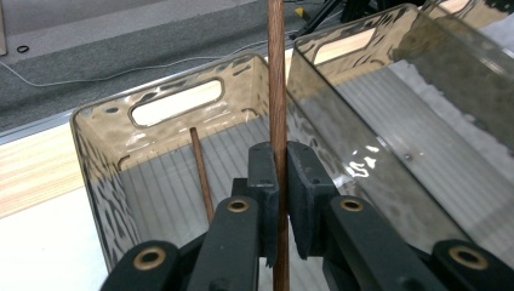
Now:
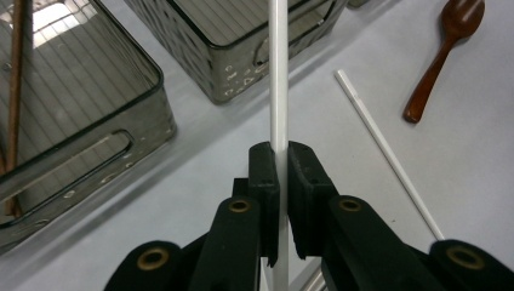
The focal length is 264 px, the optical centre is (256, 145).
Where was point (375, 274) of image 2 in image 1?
on the gripper
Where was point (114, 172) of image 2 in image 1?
out of view
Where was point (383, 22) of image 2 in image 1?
out of view
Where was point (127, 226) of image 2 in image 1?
out of view
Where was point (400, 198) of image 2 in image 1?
out of view
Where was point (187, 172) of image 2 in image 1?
out of view
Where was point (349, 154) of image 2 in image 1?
out of view
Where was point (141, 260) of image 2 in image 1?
on the gripper
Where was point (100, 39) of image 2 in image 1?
hidden
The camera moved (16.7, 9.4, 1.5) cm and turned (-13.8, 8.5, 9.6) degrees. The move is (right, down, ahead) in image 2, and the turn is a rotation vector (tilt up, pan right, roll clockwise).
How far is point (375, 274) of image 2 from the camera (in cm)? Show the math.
In image 1: it moves with the camera, so can't triangulate
Depth by eye ≈ 4.7 cm
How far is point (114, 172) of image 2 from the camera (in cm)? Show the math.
In image 1: out of view, so can't triangulate
Depth by eye ≈ 18.5 cm
